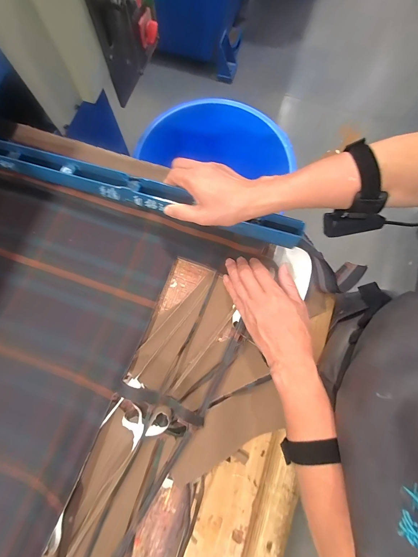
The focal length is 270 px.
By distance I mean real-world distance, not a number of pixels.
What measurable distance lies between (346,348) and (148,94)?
175.0 cm

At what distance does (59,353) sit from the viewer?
38.9 cm

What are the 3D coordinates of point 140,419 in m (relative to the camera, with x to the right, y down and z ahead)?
(-0.097, 0.191, 0.372)

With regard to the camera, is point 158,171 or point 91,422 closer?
point 91,422

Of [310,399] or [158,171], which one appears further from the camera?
[158,171]

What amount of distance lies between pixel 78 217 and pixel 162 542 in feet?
1.587

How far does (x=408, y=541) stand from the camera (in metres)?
0.216

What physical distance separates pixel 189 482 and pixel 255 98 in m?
1.912

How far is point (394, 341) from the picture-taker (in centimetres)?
29.1

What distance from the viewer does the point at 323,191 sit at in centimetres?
32.2

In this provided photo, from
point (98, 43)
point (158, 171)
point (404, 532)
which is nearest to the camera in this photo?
point (404, 532)

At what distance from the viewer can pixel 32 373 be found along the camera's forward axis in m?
0.384

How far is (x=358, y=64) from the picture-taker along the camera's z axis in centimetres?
164.7

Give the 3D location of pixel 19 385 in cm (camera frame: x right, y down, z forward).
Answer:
(-28.0, 15.5, 37.9)

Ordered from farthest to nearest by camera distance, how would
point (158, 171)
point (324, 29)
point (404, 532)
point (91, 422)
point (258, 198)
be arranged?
point (324, 29)
point (158, 171)
point (91, 422)
point (258, 198)
point (404, 532)

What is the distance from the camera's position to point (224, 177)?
34.0 cm

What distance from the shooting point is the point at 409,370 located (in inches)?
9.86

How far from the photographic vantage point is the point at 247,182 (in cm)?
34.5

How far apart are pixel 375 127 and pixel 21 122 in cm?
188.2

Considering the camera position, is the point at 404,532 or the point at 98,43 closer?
the point at 404,532

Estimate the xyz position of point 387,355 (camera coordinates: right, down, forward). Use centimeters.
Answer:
(17.4, 7.4, 28.5)

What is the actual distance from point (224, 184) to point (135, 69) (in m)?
0.544

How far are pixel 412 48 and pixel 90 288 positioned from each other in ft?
7.429
